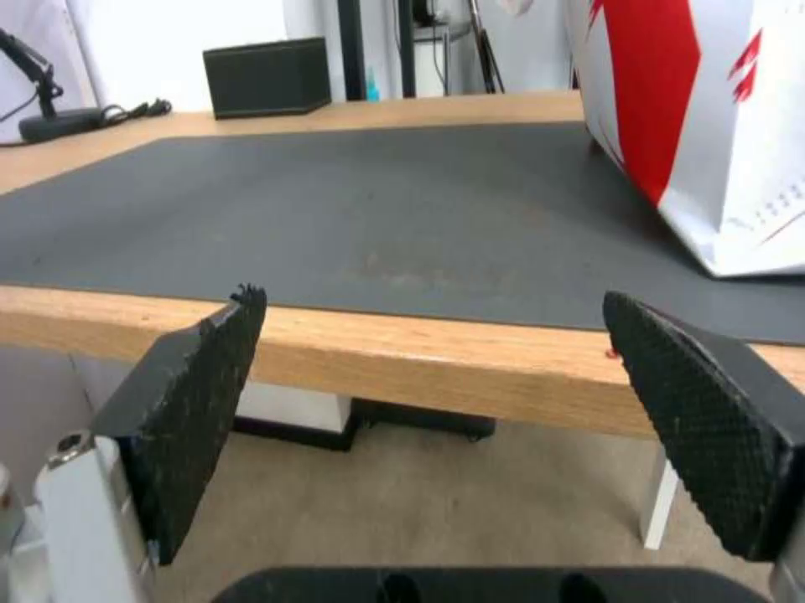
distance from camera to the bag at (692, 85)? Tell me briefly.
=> Close to 20.7cm.
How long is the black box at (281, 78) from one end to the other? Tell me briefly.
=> I'd say 22.4cm.
